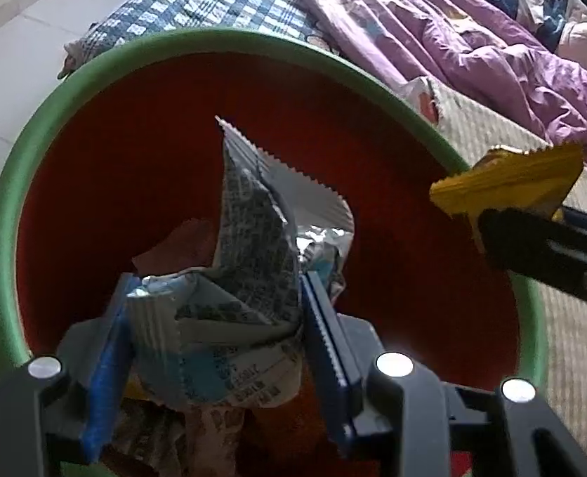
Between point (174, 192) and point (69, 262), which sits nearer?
point (69, 262)

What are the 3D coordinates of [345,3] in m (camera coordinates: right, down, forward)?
(0.169, -0.656, 1.100)

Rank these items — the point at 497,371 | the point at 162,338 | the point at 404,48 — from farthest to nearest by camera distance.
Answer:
the point at 404,48 → the point at 497,371 → the point at 162,338

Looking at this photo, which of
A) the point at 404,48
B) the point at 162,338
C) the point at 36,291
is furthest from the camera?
the point at 404,48

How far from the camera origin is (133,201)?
9.28 inches

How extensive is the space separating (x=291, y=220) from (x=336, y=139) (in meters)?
0.142

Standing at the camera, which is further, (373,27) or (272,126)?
(373,27)

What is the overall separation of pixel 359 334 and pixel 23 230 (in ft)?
0.365

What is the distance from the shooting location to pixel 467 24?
1.292 meters

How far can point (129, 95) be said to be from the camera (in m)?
0.175

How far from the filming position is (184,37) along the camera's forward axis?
7.04 inches

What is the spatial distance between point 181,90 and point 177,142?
0.035 m

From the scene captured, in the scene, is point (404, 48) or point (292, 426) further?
point (404, 48)

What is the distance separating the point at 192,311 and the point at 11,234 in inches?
2.57

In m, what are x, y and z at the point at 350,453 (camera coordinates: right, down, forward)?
(0.012, 0.039, 0.071)

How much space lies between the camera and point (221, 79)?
0.209 meters

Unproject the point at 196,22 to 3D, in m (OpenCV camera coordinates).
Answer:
(-0.200, -0.461, 0.829)

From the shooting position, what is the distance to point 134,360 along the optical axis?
0.325 ft

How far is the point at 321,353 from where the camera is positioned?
93 mm

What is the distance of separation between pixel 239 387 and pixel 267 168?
6.2 cm

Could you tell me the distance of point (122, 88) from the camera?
167mm

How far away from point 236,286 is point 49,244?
0.341 feet

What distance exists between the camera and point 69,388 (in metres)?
0.071
